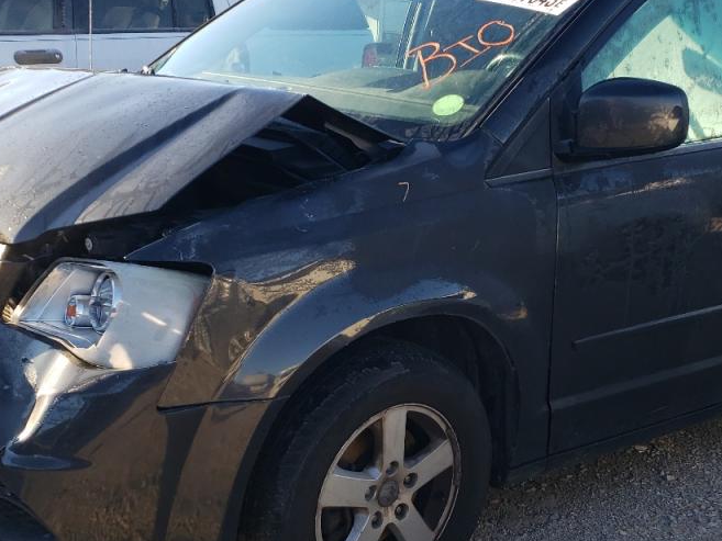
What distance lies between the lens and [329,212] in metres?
2.69

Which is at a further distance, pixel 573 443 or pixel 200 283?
pixel 573 443

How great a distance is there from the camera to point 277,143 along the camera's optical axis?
9.26ft

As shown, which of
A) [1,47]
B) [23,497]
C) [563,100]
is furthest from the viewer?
[1,47]

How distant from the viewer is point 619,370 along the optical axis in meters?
3.36

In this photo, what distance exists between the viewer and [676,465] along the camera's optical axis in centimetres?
401

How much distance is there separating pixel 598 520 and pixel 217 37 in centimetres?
216

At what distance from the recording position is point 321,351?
2630 mm

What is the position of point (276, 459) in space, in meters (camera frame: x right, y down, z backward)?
(-0.20, 0.45, -2.67)

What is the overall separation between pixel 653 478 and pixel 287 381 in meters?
1.84

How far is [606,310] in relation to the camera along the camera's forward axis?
3.25m

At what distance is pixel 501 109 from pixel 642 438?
122 centimetres

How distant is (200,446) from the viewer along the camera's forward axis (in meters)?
2.51

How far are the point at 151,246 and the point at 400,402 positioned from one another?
74 cm

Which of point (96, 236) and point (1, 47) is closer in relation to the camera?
point (96, 236)

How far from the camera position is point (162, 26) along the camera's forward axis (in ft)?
24.2

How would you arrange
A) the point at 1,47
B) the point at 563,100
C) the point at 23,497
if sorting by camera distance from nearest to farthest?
the point at 23,497, the point at 563,100, the point at 1,47

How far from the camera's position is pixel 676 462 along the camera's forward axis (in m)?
4.04

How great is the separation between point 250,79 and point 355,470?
1442mm

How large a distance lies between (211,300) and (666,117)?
139 centimetres

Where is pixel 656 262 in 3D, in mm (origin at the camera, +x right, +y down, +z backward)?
(895, -24, -3331)

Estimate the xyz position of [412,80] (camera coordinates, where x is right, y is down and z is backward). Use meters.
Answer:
(0.16, -0.57, -3.34)

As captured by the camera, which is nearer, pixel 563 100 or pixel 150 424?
pixel 150 424
